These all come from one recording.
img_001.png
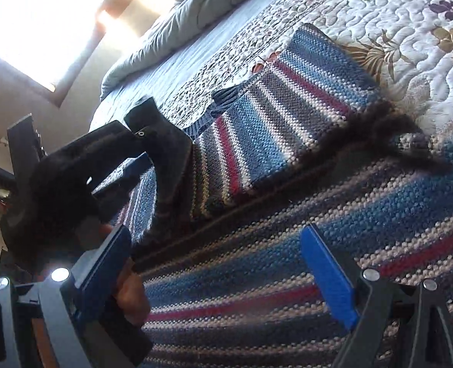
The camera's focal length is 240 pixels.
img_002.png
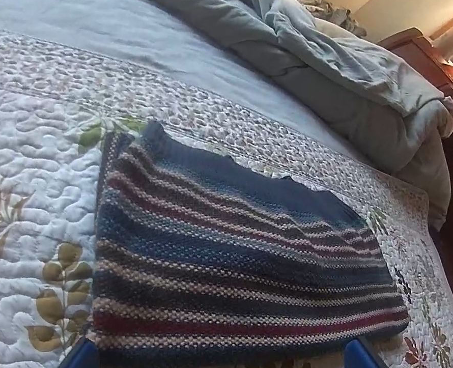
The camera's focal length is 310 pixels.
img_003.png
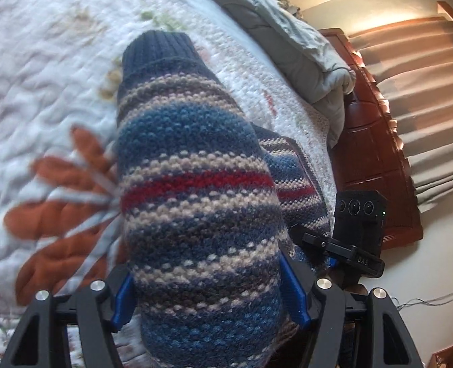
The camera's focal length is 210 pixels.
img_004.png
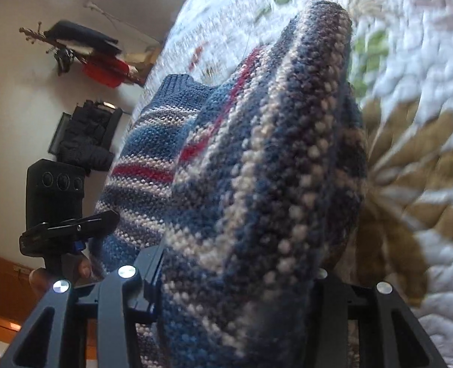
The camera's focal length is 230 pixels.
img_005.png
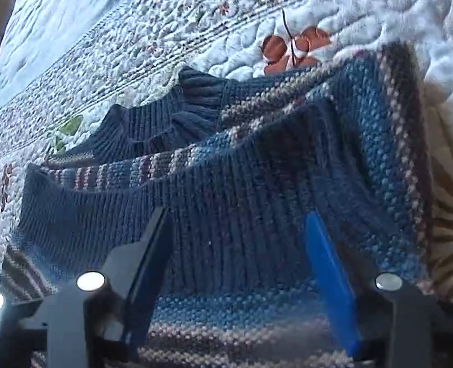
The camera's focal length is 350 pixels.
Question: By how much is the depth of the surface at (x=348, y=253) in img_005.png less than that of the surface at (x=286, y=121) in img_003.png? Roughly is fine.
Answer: 0.53 m

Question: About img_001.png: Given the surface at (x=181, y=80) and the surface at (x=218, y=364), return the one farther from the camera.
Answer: the surface at (x=181, y=80)

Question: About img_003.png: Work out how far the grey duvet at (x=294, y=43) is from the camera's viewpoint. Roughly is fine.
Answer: ~0.74 m

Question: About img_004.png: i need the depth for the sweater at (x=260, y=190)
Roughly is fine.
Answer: ~0.07 m

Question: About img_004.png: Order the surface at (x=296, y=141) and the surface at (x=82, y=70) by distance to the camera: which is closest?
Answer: the surface at (x=296, y=141)

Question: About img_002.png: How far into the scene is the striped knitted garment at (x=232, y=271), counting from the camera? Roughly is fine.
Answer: ~0.28 m

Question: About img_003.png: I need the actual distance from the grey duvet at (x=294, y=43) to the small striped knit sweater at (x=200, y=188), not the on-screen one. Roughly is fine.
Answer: ~0.96 m

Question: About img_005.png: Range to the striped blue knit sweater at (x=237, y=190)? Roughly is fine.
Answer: ~0.20 m

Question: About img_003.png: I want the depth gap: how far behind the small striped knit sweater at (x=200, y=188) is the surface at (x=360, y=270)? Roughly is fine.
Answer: ~0.04 m

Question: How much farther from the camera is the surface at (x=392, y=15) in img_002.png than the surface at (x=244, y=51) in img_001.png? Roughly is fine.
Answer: 1.26 m

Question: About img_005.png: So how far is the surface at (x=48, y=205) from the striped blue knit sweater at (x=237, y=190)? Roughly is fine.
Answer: ~0.27 m

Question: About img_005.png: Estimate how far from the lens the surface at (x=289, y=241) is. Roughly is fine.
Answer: ~0.17 m

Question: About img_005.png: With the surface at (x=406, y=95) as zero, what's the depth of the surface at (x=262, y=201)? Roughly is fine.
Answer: ~0.05 m

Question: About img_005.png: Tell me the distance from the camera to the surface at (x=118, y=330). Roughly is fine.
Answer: ~0.07 m

